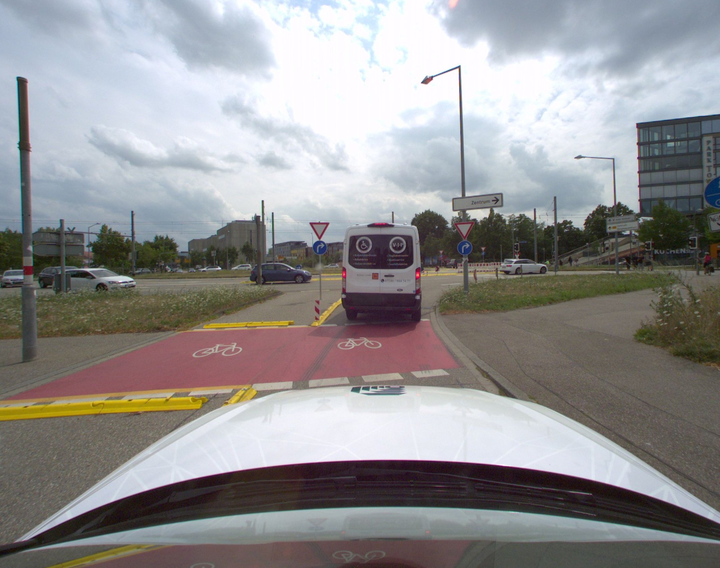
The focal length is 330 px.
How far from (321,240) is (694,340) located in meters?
11.5

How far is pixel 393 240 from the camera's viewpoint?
7856 mm

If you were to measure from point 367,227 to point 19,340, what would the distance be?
7863mm

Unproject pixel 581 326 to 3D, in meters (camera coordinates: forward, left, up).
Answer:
(6.94, -4.77, -0.90)

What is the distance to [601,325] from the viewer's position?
690cm

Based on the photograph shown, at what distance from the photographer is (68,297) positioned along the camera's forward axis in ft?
43.7

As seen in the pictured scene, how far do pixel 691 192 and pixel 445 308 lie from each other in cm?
8396

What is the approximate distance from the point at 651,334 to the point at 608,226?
26.2 metres

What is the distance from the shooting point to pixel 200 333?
24.3 ft

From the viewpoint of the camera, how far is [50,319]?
9446 mm

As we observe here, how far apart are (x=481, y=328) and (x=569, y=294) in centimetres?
698

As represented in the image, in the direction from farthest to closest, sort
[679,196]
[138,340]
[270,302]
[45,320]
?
[679,196] > [270,302] > [45,320] > [138,340]

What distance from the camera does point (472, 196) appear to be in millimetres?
13046

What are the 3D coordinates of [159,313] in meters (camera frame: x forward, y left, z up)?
(9.73, 5.72, -0.79)

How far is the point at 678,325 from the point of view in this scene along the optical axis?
183 inches

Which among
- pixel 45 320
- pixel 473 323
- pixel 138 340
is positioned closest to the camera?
pixel 138 340

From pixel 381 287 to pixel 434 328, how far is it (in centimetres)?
154

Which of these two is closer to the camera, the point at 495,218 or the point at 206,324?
the point at 206,324

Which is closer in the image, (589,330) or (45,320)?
(589,330)

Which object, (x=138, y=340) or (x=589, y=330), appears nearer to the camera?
(x=589, y=330)

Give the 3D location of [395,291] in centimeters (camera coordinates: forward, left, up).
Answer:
(773, -84, -15)

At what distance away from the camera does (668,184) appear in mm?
62516

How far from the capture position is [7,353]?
6.30 meters
